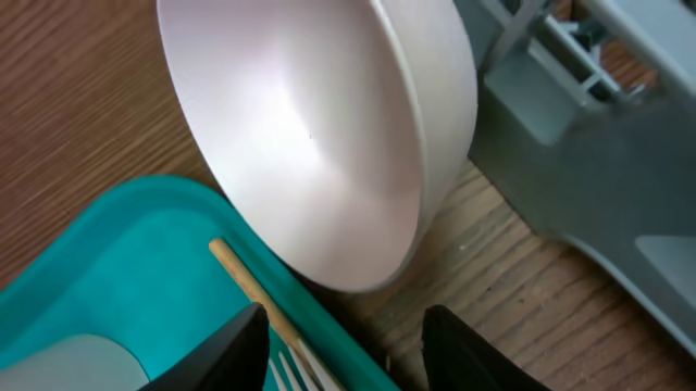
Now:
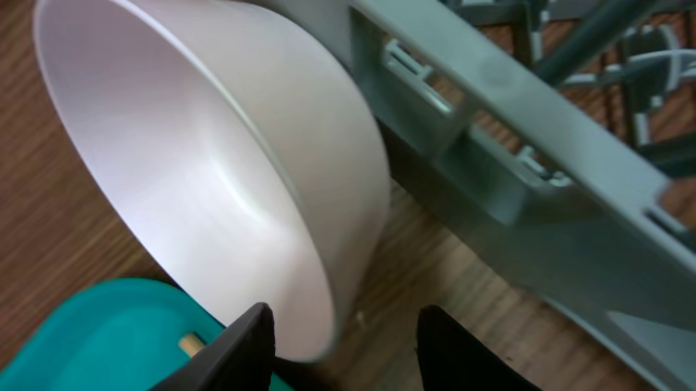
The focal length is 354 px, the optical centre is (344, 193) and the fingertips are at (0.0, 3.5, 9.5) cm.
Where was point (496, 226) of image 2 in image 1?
[536, 150]
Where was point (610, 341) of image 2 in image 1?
[633, 284]
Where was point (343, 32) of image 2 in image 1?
out of view
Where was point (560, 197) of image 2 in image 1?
[609, 114]
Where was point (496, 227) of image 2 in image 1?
[536, 152]
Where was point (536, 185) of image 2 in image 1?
[587, 103]
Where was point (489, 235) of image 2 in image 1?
[526, 171]
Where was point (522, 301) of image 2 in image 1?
[542, 248]
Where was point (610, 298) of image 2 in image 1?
[645, 219]
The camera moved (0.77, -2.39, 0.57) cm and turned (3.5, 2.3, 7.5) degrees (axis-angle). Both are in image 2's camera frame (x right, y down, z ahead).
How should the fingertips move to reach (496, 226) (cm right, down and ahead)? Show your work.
Same point in image 1: (536, 150)
Lens distortion: small
Without the rotation = (536, 150) rotated by (-3.5, -2.3, -7.5) degrees = (511, 149)
Parallax in y = 149 - 226 = -77 px
Pixels from centre = 149 - 193 = -44 px
Depth = (focal length · move down - pixels from centre · move ahead) / parallax = (354 · (-2.39) - (-44) · 0.57) / (-77) = (-846.06 - (-25.08)) / (-77) = -820.98 / (-77) = 10.7 cm
Right of the camera = (x - centre x) · depth / focal length = (496 - 344) · 10.7 / 354 = 4.6 cm
Down from the camera = (y - centre y) · depth / focal length = (226 - 193) · 10.7 / 354 = 1.0 cm
Offset = (right, down, depth) - fingertips = (4.6, 1.0, 10.7) - (0.0, 3.5, 9.5) = (4.6, -2.5, 1.2) cm
Is that point where the fingertips would close? no
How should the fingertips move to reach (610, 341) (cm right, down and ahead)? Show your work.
Same point in image 1: (633, 284)
Lens distortion: small
Without the rotation = (633, 284) rotated by (-3.5, -2.3, -7.5) degrees = (624, 267)
Parallax in y = 267 - 341 = -74 px
Pixels from centre = 267 - 193 = 74 px
Depth = (focal length · move down - pixels from centre · move ahead) / parallax = (354 · (-2.39) - 74 · 0.57) / (-74) = (-846.06 - 42.18) / (-74) = -888.24 / (-74) = 12.0 cm
Right of the camera = (x - centre x) · depth / focal length = (610 - 344) · 12.0 / 354 = 9.0 cm
Down from the camera = (y - centre y) · depth / focal length = (341 - 193) · 12.0 / 354 = 5.0 cm
Offset = (right, down, depth) - fingertips = (9.0, 5.0, 12.0) - (0.0, 3.5, 9.5) = (9.0, 1.5, 2.5) cm
Is that point where the fingertips would close? no
